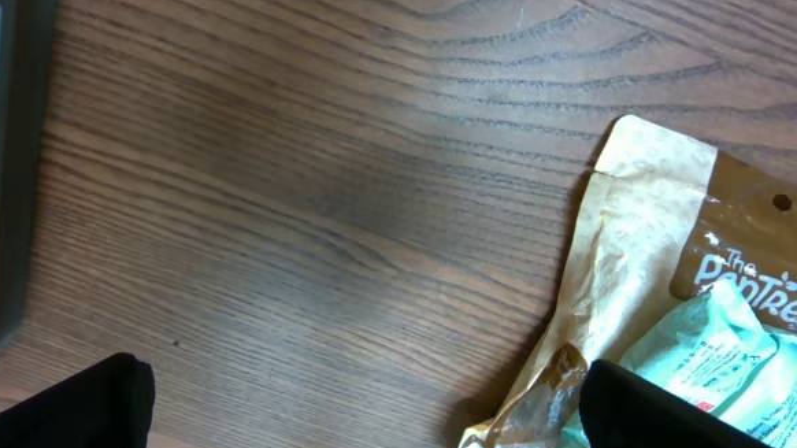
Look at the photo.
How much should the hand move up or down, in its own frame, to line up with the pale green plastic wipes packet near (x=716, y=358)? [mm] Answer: 39 millimetres down
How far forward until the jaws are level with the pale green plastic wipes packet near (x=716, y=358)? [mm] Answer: Approximately 48 millimetres
